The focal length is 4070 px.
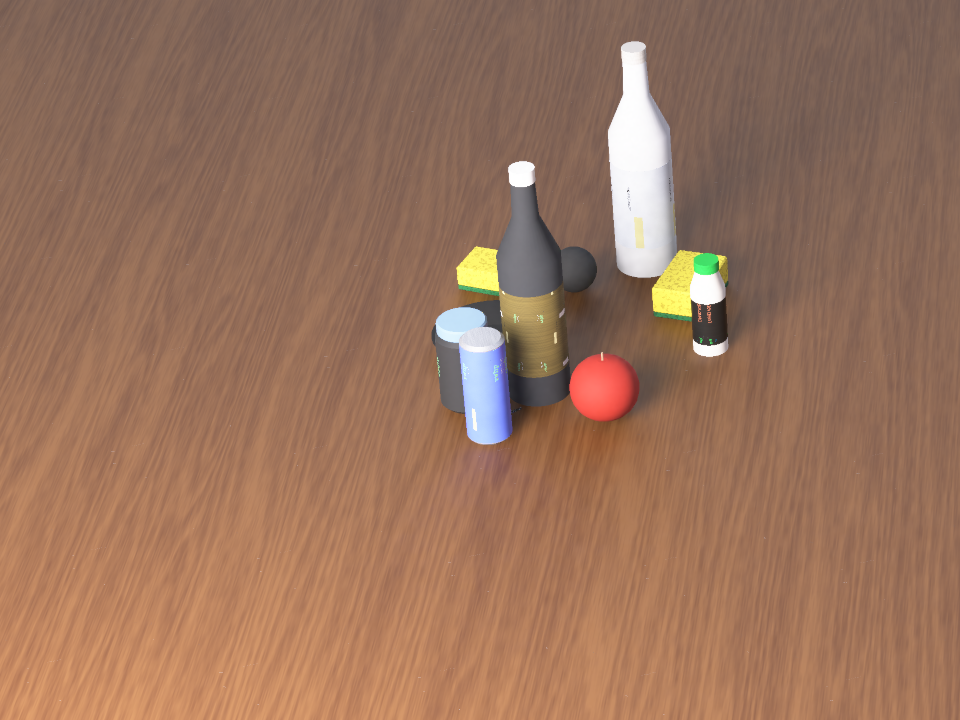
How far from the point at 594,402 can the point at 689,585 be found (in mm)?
339

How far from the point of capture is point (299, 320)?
5.018 metres

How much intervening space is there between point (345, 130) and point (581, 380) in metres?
0.833

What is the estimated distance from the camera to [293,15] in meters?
5.741

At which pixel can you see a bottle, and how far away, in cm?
(708, 307), 483.5 cm

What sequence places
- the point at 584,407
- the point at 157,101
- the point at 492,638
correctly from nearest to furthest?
the point at 492,638 < the point at 584,407 < the point at 157,101

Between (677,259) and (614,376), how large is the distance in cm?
32.0

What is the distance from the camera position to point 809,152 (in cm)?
528.3

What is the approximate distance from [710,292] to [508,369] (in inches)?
10.14

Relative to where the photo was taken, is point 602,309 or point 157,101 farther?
point 157,101

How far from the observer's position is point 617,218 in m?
5.020

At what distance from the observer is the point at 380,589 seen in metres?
4.504

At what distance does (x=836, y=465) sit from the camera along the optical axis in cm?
464.7

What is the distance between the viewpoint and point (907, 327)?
489.3cm

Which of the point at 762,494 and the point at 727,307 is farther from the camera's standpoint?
the point at 727,307

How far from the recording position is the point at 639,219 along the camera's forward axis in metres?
4.999

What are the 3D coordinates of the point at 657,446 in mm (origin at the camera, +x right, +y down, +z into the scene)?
(206, 100, 4710)

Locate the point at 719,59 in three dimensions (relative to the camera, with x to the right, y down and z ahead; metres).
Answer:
(0.325, -0.408, 5.526)
